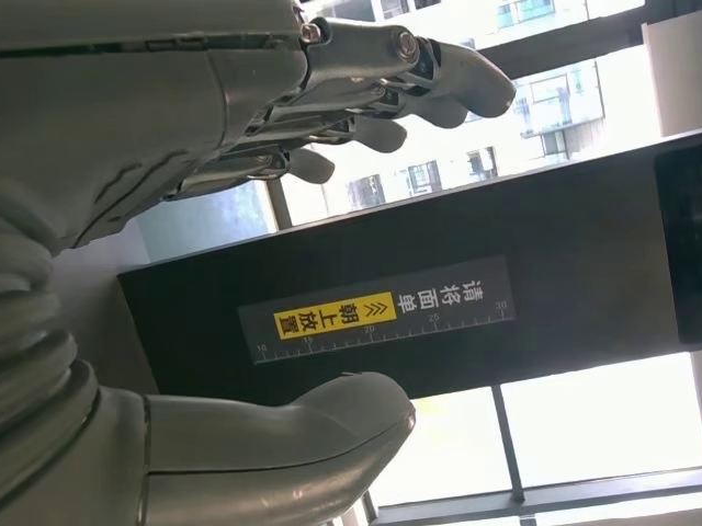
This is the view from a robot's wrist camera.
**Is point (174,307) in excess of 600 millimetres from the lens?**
no

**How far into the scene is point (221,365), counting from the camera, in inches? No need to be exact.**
14

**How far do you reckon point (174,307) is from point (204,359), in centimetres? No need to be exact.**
4

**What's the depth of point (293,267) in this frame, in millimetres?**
326

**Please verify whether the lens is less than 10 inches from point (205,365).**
no

